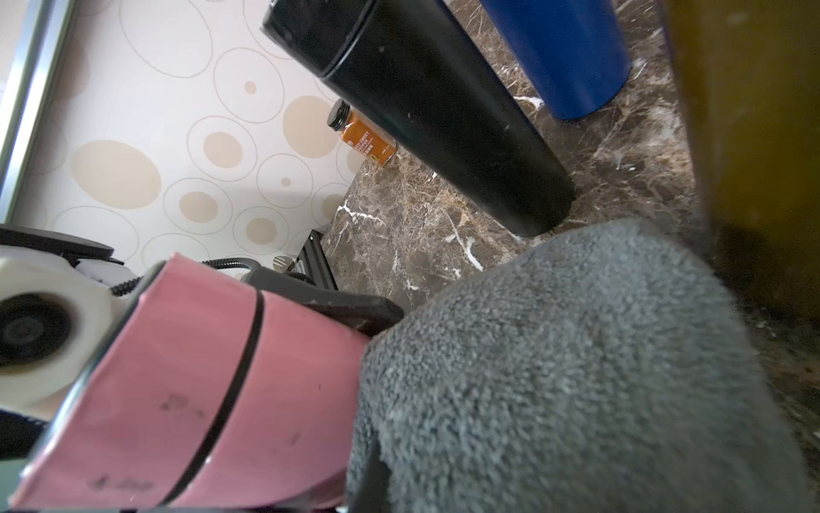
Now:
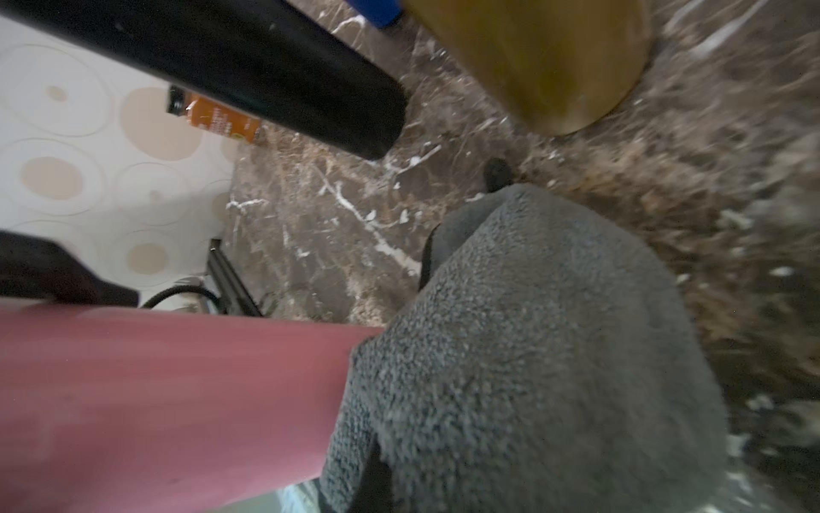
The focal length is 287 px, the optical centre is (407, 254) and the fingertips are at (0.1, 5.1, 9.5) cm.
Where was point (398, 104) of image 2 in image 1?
[565, 195]
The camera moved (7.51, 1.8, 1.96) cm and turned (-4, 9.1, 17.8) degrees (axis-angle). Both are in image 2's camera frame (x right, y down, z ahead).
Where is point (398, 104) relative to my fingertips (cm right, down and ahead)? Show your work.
Match in image 1: (565, 195)
Lens distortion: small
Without the rotation = (565, 195) rotated by (4, -9.1, -17.8) degrees = (487, 142)
Disparity in x = 487 - 398 = 89 px
Pixels from centre = 487 - 407 = 80 px
Depth = (focal length * move right - pixels from centre * move ahead) / disparity = (287 * 7.51 - 80 * 1.96) / 89 = (2155.37 - 156.8) / 89 = 1998.57 / 89 = 22.5 cm
Right of the camera: about -0.7 cm
Down from the camera: about -11.0 cm
From the fingertips = (right, down, depth) - fingertips = (-0.7, -11.0, 22.5) - (0.1, 5.1, 9.5) = (-0.8, -16.1, 13.0) cm
Between the fingers? no
